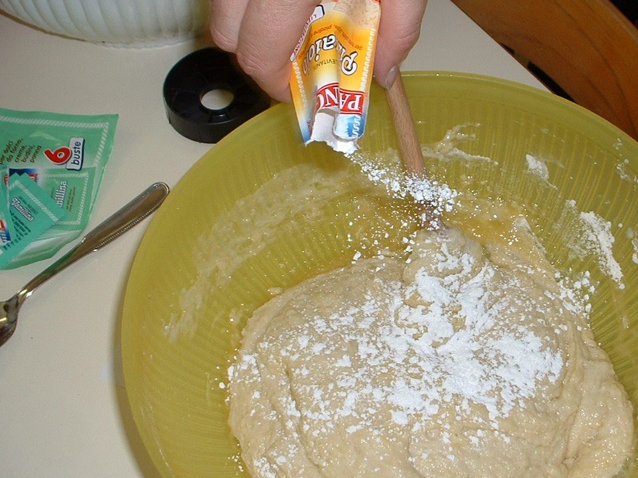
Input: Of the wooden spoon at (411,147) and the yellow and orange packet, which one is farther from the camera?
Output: The wooden spoon
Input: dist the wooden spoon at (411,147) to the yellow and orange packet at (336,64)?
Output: 87 millimetres
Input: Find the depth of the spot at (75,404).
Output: 487 millimetres
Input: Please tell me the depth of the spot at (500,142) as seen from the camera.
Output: 556 millimetres
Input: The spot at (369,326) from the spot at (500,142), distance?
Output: 140 millimetres
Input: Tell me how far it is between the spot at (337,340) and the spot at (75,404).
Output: 145 millimetres
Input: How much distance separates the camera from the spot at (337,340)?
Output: 508 millimetres
